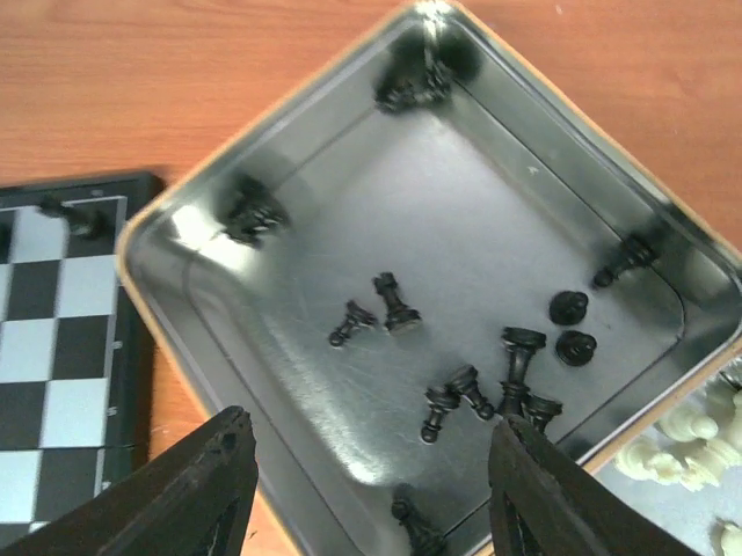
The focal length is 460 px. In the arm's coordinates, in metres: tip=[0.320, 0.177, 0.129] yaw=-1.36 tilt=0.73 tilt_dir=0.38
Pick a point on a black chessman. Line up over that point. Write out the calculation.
Black chessman: pixel (402, 317)
Going straight down, the gripper lands at: (418, 406)
Offset right in the image ~ -0.004 m
Offset up in the image ~ 0.039 m
Image right, in the arm's axes = (cos(yaw), sin(yaw)) = (cos(-1.36), sin(-1.36)) = (0.209, -0.978)
Image up, in the arm's axes = (-sin(yaw), cos(yaw)) = (0.978, 0.209)
Move = offset right * image right + offset up * image up = -0.004 * (0.209, -0.978) + 0.039 * (0.978, 0.209) = (0.037, 0.012) m
Target = tip + move = (0.320, 0.177) + (0.037, 0.012) = (0.357, 0.189) m
Distance to move = sqrt(0.037**2 + 0.012**2) = 0.039 m
Lined up before the move (within 0.02 m)? 0.039 >= 0.02, so no
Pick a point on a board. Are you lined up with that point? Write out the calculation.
Board: pixel (75, 342)
Going straight down, the gripper lands at: (418, 406)
Offset right in the image ~ -0.170 m
Offset up in the image ~ 0.031 m
Image right, in the arm's axes = (cos(yaw), sin(yaw)) = (cos(-1.36), sin(-1.36)) = (0.209, -0.978)
Image up, in the arm's axes = (-sin(yaw), cos(yaw)) = (0.978, 0.209)
Move = offset right * image right + offset up * image up = -0.170 * (0.209, -0.978) + 0.031 * (0.978, 0.209) = (-0.005, 0.173) m
Target = tip + move = (0.320, 0.177) + (-0.005, 0.173) = (0.315, 0.350) m
Distance to move = sqrt((-0.005)**2 + 0.173**2) = 0.173 m
Lined up (within 0.02 m)? 0.173 >= 0.02, so no
